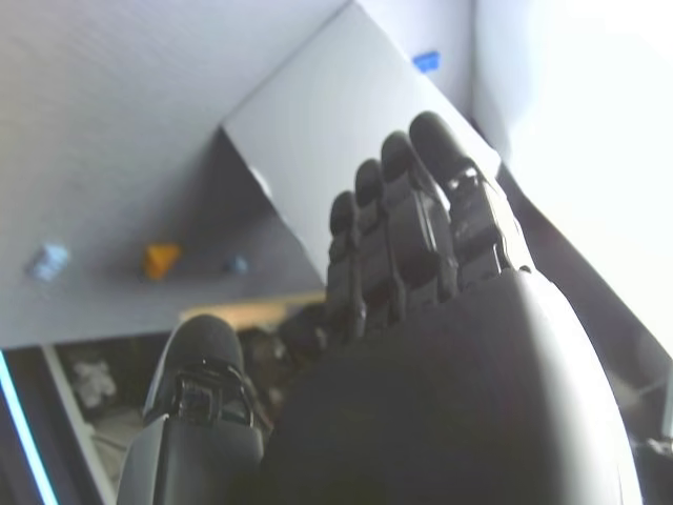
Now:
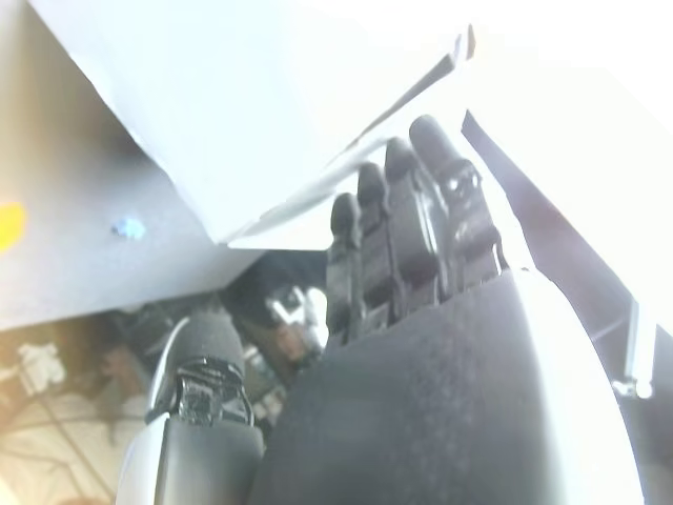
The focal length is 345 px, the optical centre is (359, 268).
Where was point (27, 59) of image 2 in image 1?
[211, 159]
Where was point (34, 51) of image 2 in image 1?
[215, 154]
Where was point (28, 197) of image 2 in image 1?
[184, 240]
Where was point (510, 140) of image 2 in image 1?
[550, 210]
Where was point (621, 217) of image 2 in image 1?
[651, 283]
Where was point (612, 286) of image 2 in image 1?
[650, 347]
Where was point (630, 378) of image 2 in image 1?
[665, 437]
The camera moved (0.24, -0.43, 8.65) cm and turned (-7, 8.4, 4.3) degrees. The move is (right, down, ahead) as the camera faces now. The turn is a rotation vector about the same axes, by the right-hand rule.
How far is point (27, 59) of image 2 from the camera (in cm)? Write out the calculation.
In image 1: (211, 159)
Lens distortion: too large to triangulate
Depth ≈ 18.9 cm
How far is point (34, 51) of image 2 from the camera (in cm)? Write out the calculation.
In image 1: (215, 154)
Lens distortion: too large to triangulate
Depth ≈ 18.8 cm
